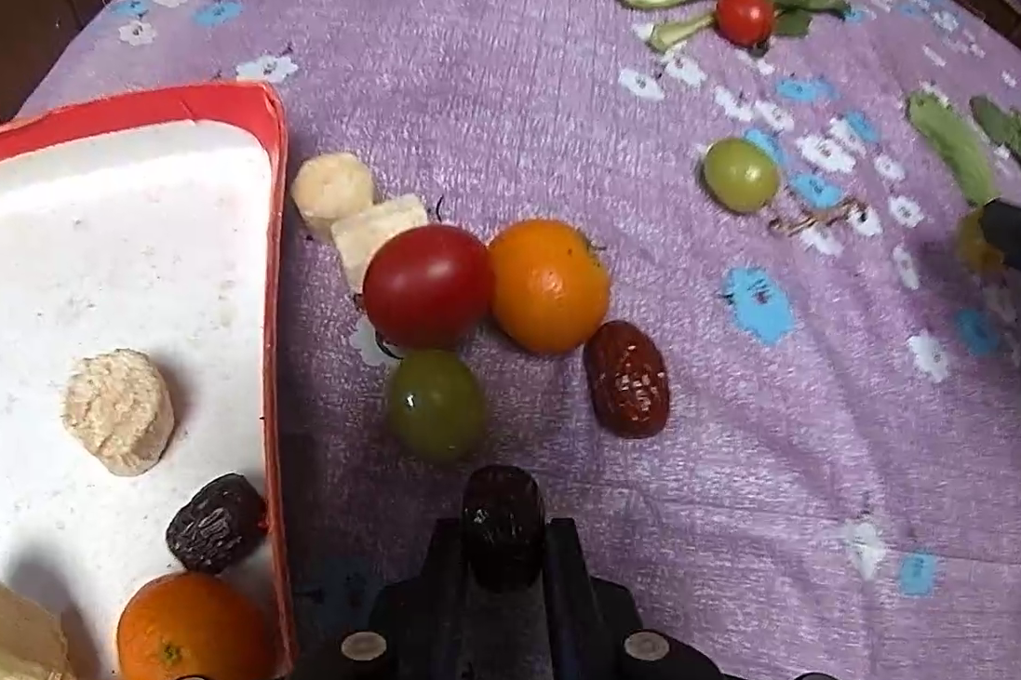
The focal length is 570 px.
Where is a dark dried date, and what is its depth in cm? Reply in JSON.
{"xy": [502, 532], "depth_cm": 11.4}
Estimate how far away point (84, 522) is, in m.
0.121
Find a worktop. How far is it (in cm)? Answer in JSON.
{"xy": [765, 451], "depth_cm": 15.7}
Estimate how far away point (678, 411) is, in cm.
15.8
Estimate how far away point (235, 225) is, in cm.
16.3
